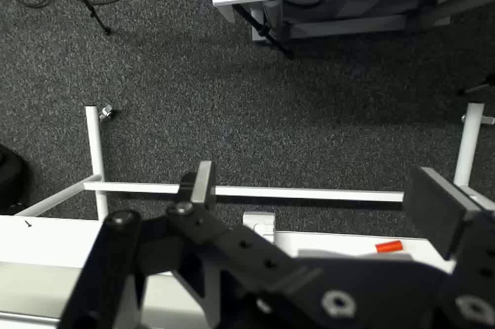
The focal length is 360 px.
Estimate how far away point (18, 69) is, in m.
1.335
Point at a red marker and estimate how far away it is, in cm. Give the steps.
Location: (388, 247)
Opposite edges: (375, 249), (402, 244)
Span in pixels = sqrt((402 - 375)**2 + (249 - 244)**2) = 27 px
True span ~ 4.4 cm
Distance = focal length * true span / span in pixels = 360 * 4.4 / 27 = 58.7 cm
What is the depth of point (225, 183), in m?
1.341
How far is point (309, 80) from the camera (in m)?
1.186
